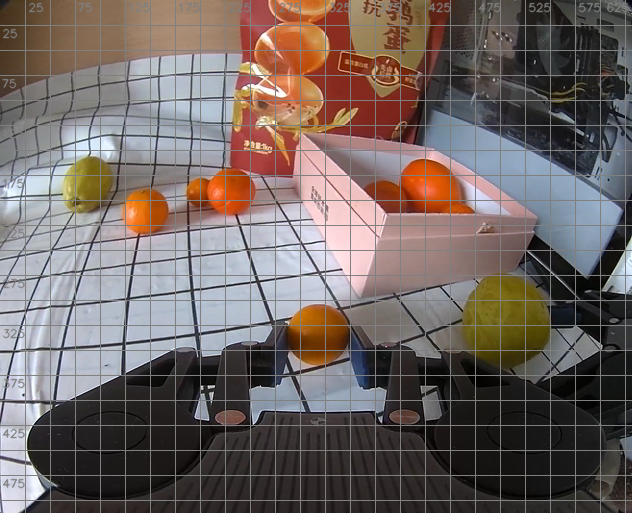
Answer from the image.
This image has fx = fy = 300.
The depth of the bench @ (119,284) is 181 mm.
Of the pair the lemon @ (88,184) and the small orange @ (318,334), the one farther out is the lemon.
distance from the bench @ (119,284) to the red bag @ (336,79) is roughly 308 mm
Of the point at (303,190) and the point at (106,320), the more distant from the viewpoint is the point at (303,190).
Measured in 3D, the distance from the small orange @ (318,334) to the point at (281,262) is 106 mm.
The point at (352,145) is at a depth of 341 mm.
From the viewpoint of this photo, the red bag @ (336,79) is 300 mm away.
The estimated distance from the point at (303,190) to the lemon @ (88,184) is 233 mm.
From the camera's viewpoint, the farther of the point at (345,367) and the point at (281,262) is the point at (281,262).
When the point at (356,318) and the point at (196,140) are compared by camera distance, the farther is the point at (196,140).
